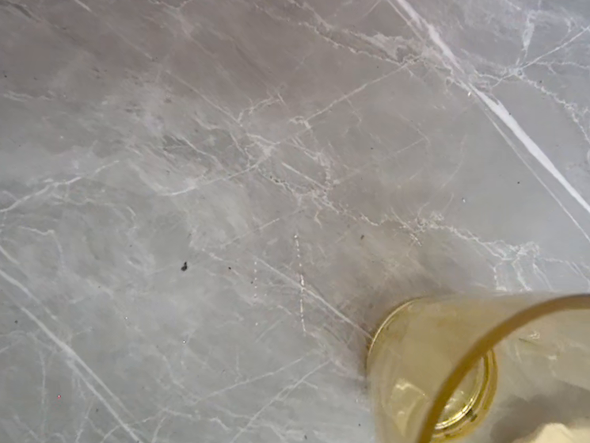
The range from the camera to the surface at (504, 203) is 24.7 cm.
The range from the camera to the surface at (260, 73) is 25.0 cm.
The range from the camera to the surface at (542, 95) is 25.0 cm.
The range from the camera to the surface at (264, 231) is 24.6 cm.
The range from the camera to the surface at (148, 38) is 25.0 cm.
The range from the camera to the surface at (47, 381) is 24.4 cm.
